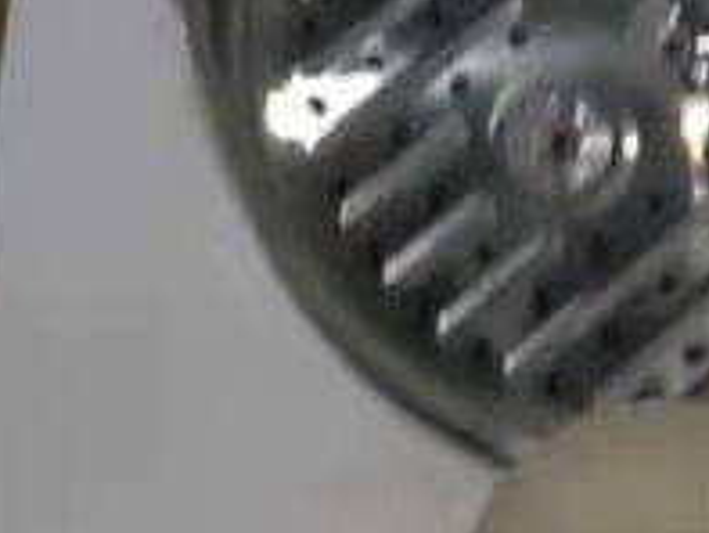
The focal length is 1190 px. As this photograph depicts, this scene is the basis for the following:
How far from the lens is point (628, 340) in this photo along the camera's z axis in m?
0.37

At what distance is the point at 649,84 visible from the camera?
1.265ft

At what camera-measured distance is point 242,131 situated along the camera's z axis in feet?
1.06

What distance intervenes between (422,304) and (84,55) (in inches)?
10.05

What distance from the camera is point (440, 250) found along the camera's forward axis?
0.38m

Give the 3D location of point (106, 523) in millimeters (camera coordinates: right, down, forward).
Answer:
(-101, 108, 521)

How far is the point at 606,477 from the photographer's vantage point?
228 mm

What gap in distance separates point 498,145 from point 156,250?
20.8cm

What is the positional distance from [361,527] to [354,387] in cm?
6.1

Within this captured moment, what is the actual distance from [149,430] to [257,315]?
0.217 ft

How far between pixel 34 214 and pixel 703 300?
0.31 m

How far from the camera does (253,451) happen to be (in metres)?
0.52

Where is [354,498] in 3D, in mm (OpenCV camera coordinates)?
(1, 100, 516)

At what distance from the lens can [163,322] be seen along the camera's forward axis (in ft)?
1.77

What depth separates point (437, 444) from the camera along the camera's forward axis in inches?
20.43

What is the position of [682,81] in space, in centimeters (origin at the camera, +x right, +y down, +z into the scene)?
(10.8, -6.2, 38.5)

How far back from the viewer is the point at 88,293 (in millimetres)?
544
